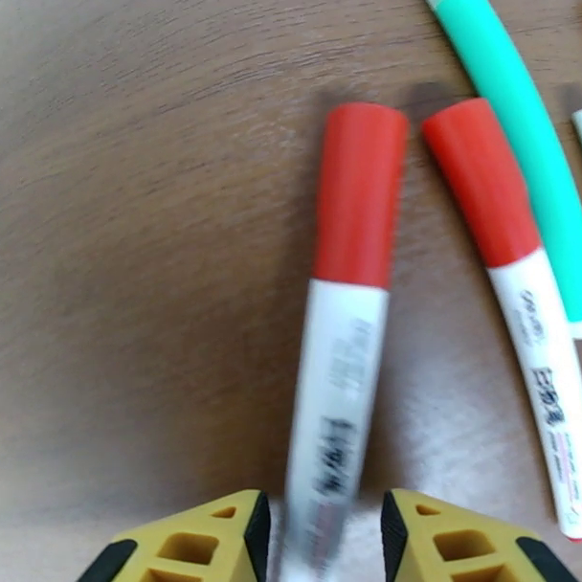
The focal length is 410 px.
Check whether the width of the red cap near (364,144) is under 2 in.
1. No 2. Yes
Answer: 2. Yes
Please determine how far apart the pen near (464,136) and the red cap near (364,144) are.
Answer: 0.9 in
how far away is the pen near (464,136) from the camera in this shot
1. 3.1 in 2. 1.8 in
Answer: 1. 3.1 in
